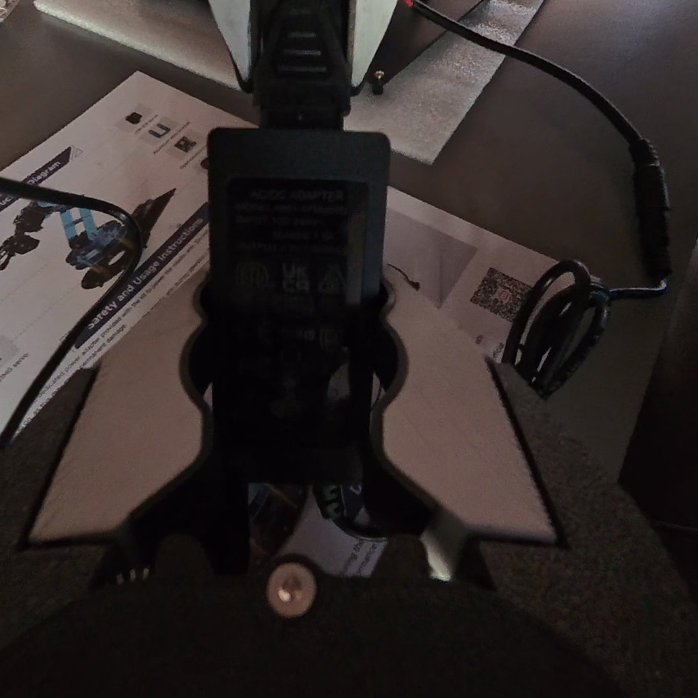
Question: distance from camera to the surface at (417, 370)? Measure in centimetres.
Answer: About 9.3 centimeters

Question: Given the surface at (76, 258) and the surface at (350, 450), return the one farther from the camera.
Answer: The surface at (76, 258)

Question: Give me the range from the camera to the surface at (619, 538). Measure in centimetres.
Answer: About 6.9 centimeters

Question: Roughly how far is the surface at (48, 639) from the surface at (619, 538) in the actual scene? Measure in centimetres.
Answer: About 7.3 centimeters

